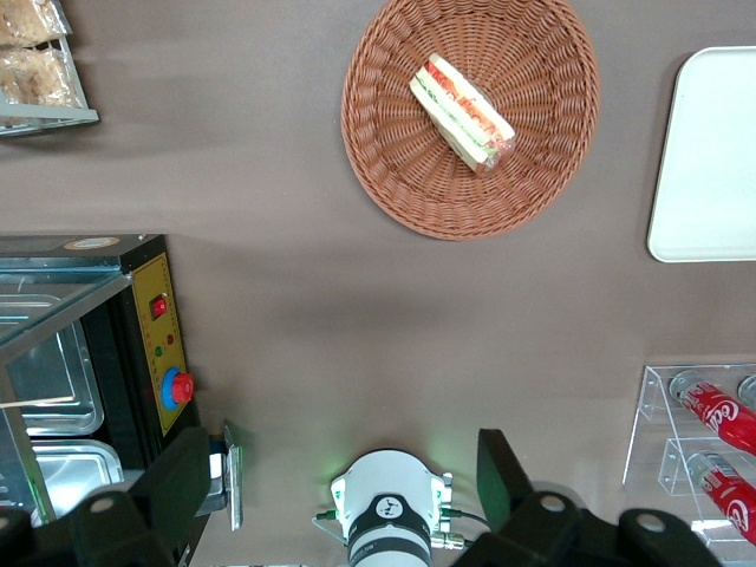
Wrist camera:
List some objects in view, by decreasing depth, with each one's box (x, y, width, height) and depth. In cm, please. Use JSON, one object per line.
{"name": "clear acrylic bottle rack", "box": [623, 364, 133, 202], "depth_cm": 73.7}
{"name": "white rectangular tray", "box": [649, 47, 107, 215], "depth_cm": 61.1}
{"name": "silver metal tray", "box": [33, 439, 91, 78], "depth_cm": 60.7}
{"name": "red coca-cola bottle", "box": [687, 452, 69, 94], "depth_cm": 60.6}
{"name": "red coca-cola bottle", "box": [670, 370, 86, 85], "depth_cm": 58.4}
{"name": "black toaster oven", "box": [0, 235, 198, 288], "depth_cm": 56.5}
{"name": "silver metal tray", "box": [8, 295, 96, 141], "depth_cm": 56.2}
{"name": "round wicker basket", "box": [341, 0, 258, 240], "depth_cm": 54.1}
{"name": "packaged bread", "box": [0, 48, 82, 59], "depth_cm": 51.8}
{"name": "wrapped sandwich", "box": [410, 53, 105, 123], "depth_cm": 48.4}

